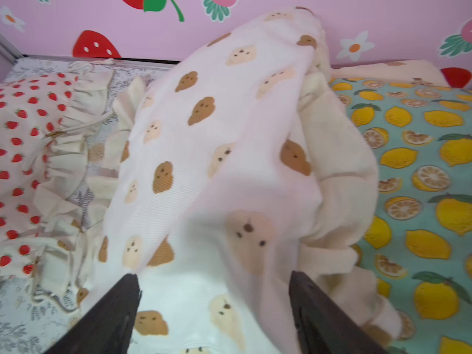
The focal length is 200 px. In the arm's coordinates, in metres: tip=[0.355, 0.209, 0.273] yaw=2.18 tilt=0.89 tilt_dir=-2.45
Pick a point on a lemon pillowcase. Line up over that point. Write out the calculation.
Lemon pillowcase: pixel (429, 129)
Where the gripper would land: (228, 276)
Offset right in the image: about 0.191 m
Offset up in the image: about 0.119 m
Image right, in the arm's axes = (cos(yaw), sin(yaw)) = (cos(2.18), sin(2.18)) = (-0.572, 0.820)
Image up, in the arm's axes = (-sin(yaw), cos(yaw)) = (-0.820, -0.572)
Move = offset right * image right + offset up * image up = 0.191 * (-0.572, 0.820) + 0.119 * (-0.820, -0.572) = (-0.207, 0.089) m
New position = tip + move = (0.355, 0.209) + (-0.207, 0.089) = (0.148, 0.298) m
Distance to move = sqrt((-0.207)^2 + 0.089^2) = 0.225 m
Lined up to begin with (within 0.02 m)? 0.225 >= 0.02, so no
